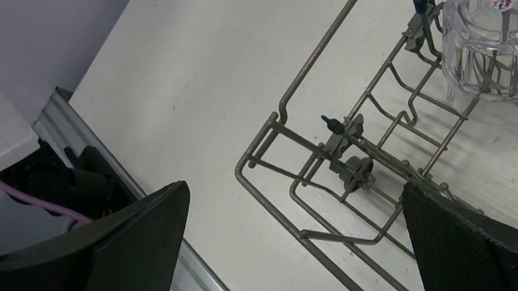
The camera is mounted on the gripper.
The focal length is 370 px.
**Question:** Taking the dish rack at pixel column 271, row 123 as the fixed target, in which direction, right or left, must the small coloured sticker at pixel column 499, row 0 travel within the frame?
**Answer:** Left.

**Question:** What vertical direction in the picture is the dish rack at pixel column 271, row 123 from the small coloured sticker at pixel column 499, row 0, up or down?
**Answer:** Down.

